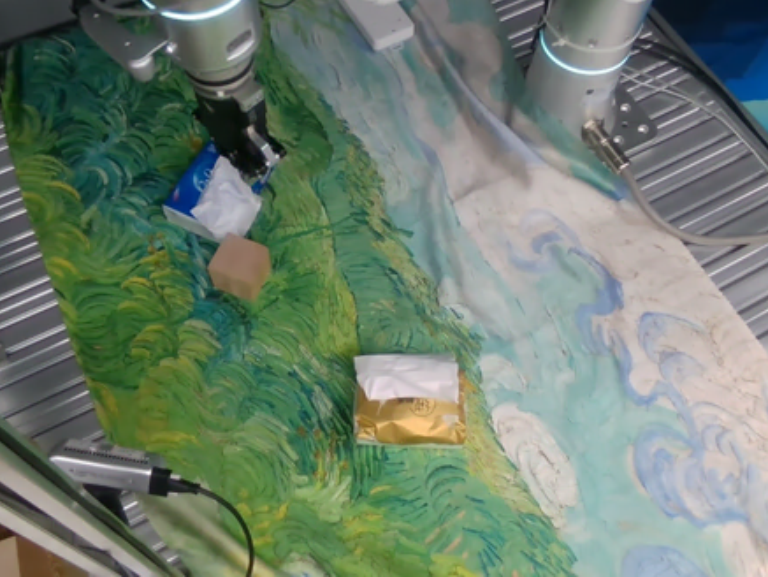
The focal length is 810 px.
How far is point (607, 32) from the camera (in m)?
1.013
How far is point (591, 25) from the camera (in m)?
1.009
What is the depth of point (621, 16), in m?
0.991
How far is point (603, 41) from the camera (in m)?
1.027
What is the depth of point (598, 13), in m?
0.989
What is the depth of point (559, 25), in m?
1.043
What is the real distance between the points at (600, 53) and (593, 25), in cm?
5.0
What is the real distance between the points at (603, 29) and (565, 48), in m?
0.064
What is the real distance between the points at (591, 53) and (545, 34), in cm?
7.4
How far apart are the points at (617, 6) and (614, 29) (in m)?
0.039
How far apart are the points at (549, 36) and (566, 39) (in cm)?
3.6
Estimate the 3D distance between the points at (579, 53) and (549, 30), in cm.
5.3
